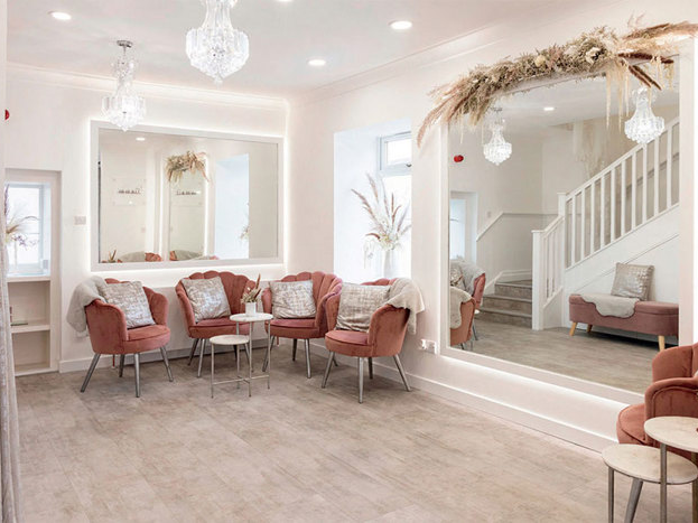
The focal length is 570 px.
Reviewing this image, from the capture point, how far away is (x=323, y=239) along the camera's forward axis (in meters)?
6.16

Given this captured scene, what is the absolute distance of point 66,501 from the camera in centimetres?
282

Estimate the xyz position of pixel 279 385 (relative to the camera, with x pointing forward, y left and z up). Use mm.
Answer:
(4971, 607, -1085)

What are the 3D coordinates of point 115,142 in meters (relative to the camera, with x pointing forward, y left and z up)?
(5.66, 2.33, 1.19)

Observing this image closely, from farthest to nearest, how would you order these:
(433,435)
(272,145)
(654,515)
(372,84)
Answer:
(272,145), (372,84), (433,435), (654,515)

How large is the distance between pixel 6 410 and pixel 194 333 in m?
3.71

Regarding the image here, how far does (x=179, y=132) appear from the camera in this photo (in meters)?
6.00

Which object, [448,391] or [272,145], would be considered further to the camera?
[272,145]

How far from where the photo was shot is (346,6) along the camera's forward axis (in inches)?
148

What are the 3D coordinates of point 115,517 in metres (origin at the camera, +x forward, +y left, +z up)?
(2.65, 1.09, -1.20)

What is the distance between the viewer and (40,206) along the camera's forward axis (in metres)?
5.41

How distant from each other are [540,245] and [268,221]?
355 centimetres

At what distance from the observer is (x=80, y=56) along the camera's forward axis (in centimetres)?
483

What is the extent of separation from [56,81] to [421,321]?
13.3 feet

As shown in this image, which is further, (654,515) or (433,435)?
(433,435)

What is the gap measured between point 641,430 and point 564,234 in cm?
141

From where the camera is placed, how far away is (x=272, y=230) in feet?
21.8

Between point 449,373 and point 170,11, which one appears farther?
point 449,373

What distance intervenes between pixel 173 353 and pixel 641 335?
177 inches

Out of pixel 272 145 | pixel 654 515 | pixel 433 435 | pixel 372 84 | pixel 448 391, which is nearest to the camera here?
pixel 654 515

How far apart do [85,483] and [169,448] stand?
578 millimetres

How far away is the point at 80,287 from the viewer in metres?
4.81

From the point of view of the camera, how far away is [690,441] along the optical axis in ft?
7.13
